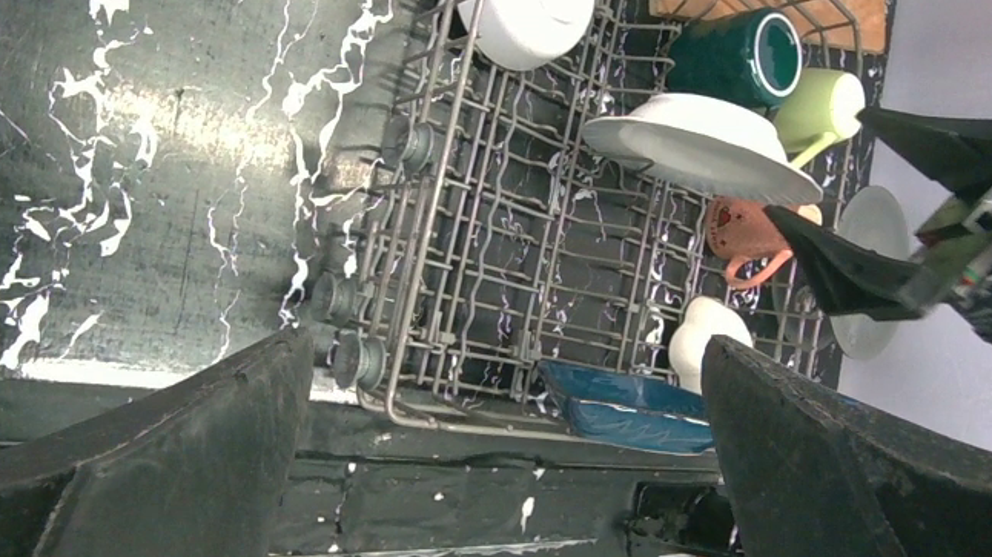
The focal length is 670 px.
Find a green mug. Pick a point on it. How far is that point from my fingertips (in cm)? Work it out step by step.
Where the fingertips would meet: at (504, 346), depth ≈ 14.9 cm
Green mug: at (736, 52), depth ≈ 54.5 cm
Ahead = object depth − fingertip depth = 54.5 − 14.9 = 39.6 cm
Right of the fingertips ≈ 18.5 cm
Down from the fingertips ≈ -19.5 cm
Distance = √(ahead² + right² + down²) = √(39.6² + 18.5² + (-19.5)²) = 47.9 cm
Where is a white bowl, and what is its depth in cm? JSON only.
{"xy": [538, 11], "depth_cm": 43.7}
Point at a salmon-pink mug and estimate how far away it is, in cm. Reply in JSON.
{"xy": [745, 238], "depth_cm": 62.3}
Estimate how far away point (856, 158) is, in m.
0.84
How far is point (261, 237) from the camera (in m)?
0.40
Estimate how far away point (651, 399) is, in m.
0.53
